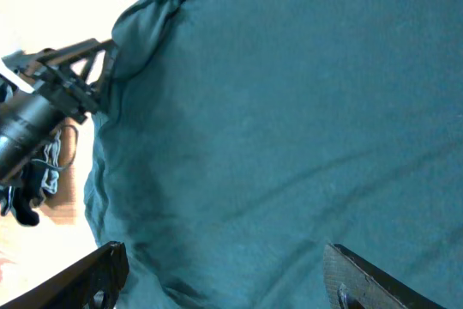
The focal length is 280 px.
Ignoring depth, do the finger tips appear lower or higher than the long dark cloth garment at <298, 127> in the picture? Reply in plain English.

The finger tips are lower in the picture.

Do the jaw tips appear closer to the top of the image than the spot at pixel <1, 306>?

Yes.

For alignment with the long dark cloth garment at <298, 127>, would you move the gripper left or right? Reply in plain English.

To bring the tool in line with the long dark cloth garment at <298, 127>, nudge it right.

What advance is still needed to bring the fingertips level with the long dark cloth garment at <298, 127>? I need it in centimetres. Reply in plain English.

The remaining forward travel before the fingers are even with the long dark cloth garment at <298, 127> is 18.1 centimetres.

